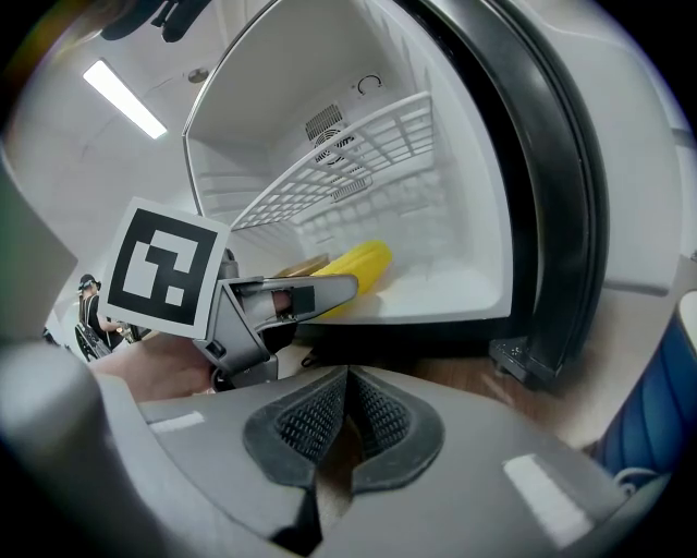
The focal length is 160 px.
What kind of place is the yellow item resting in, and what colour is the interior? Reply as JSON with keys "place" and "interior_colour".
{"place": "open refrigerator or freezer compartment", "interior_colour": "white"}
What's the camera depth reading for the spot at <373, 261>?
18.4 centimetres.
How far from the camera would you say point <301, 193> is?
25.1 centimetres.
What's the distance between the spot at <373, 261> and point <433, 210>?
17.8 centimetres.
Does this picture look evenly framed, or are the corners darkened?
The corners are dark, as is typical of a very wide fisheye view.
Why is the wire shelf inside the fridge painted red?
It isn't red; the shelf is white.
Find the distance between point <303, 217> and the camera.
39.6 centimetres.
